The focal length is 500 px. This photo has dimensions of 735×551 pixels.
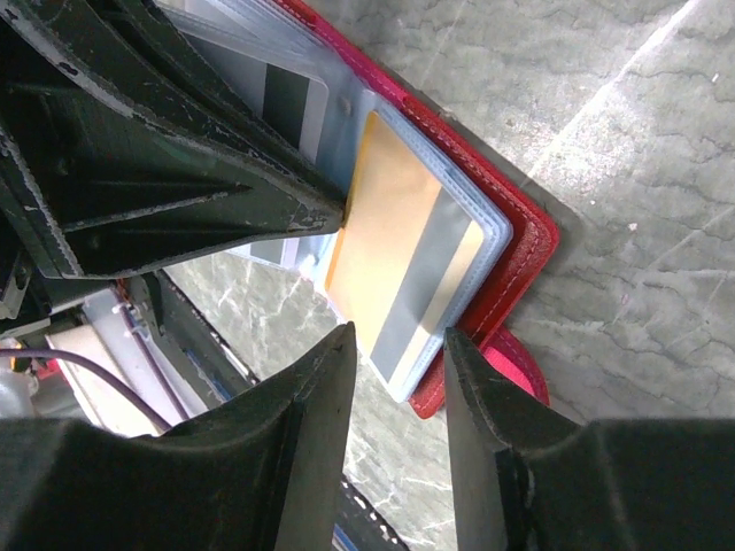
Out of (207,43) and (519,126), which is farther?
(207,43)

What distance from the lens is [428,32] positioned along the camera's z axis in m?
0.125

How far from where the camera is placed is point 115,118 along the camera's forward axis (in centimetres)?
12.6

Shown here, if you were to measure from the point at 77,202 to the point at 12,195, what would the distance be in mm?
17

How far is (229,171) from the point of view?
0.144m

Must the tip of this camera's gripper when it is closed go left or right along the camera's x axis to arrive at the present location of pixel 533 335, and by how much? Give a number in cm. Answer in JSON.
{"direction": "right", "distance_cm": 3.8}

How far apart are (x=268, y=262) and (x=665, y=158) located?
15.4 centimetres

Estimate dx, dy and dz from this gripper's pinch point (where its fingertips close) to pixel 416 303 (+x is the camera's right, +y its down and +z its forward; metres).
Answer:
(0.006, -0.009, 0.005)

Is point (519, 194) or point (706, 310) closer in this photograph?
point (706, 310)

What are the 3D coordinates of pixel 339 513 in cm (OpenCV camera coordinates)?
(-1.7, 15.3, 32.3)

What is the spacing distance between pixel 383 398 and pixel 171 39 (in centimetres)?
15.5

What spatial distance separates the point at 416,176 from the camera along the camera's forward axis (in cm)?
13.6

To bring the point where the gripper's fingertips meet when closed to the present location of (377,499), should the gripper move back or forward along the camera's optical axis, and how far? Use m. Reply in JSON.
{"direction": "forward", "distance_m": 0.120}

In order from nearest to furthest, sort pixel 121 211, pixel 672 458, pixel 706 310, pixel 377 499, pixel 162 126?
pixel 672 458 → pixel 706 310 → pixel 162 126 → pixel 121 211 → pixel 377 499

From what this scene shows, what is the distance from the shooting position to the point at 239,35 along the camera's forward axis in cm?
14.6

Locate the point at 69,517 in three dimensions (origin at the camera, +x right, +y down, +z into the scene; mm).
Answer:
(-20, 16, 35)

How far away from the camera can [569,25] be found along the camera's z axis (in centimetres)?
9.8

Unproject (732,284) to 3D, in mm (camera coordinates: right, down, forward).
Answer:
(73, 2, 92)

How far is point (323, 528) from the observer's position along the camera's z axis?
101mm

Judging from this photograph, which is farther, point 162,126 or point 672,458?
point 162,126

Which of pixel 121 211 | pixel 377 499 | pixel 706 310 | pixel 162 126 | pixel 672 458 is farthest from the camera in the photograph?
pixel 377 499

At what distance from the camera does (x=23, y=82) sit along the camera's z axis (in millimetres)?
110

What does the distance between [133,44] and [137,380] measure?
2.278 ft

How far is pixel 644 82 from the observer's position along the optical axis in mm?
91

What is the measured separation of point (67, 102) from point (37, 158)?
0.015 metres

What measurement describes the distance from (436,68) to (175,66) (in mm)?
67

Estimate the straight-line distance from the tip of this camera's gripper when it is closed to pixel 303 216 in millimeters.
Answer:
50
